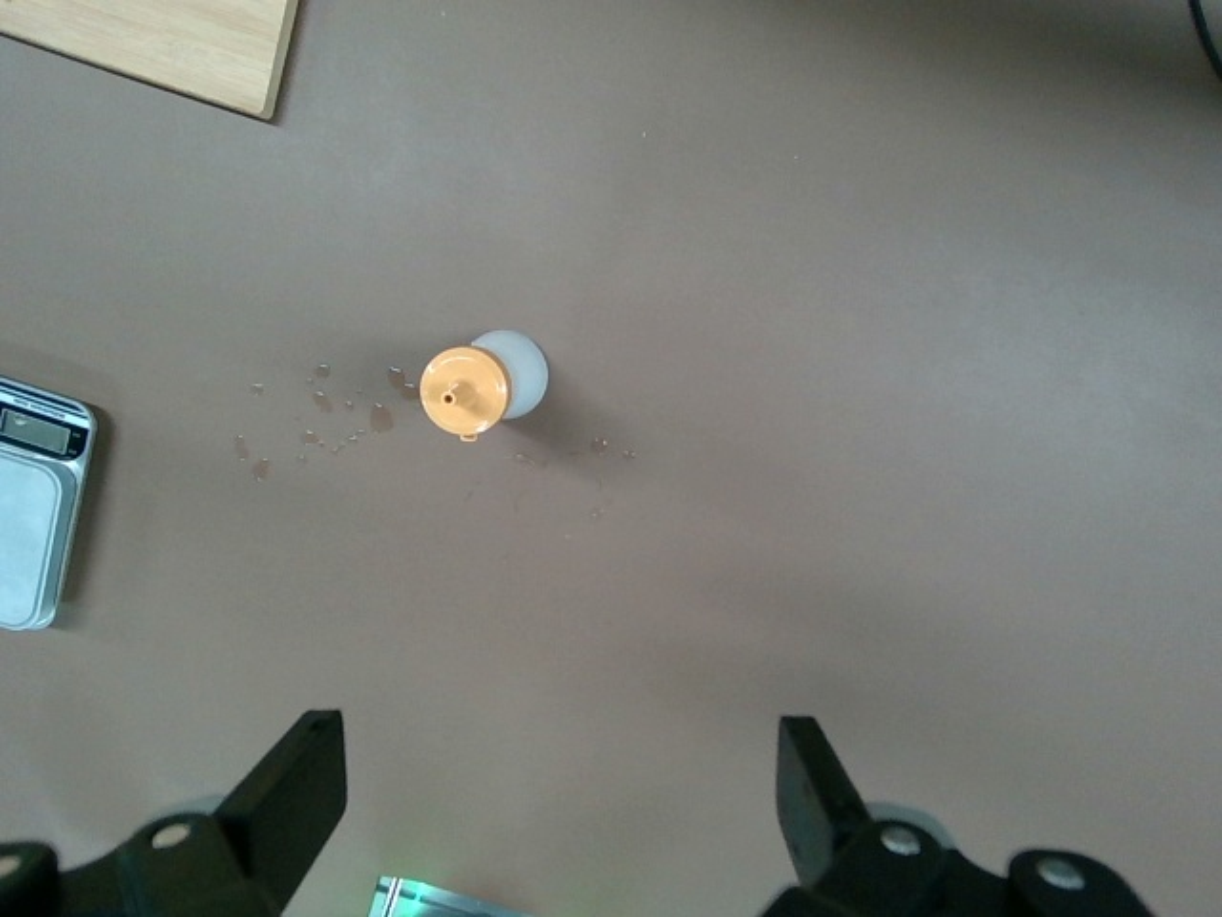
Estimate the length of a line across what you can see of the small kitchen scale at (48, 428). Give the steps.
Actual span ≈ 19.6 cm
Opposite edges: (47, 392), (47, 625)
Apparent span = 625 - 392 = 233 px
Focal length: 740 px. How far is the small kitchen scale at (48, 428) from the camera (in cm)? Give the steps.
Distance = focal length · actual span / apparent span = 740 · 19.6 / 233 = 62.2 cm
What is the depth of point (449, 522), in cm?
62.5
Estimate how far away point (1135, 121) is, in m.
0.563
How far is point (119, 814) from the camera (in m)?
0.678
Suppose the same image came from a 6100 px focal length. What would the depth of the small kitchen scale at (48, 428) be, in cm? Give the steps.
Distance = focal length · actual span / apparent span = 6100 · 19.6 / 233 = 513.1 cm
